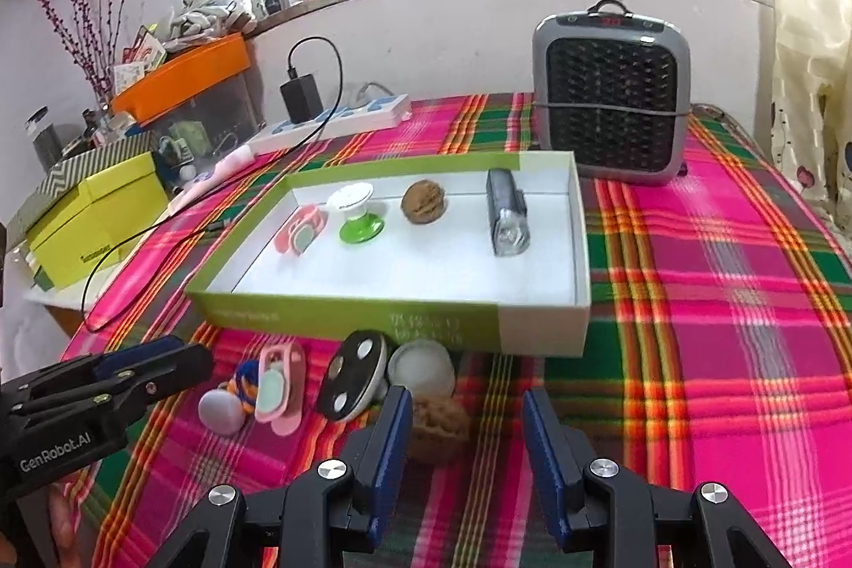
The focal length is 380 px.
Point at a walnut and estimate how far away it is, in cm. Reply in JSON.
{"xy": [423, 205], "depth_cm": 24.5}
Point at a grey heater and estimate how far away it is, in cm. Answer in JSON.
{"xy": [610, 76], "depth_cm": 20.9}
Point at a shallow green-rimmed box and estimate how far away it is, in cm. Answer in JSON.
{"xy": [433, 280], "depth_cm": 21.9}
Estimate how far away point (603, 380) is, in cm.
15.8
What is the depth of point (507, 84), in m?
0.529
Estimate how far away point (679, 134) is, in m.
0.219
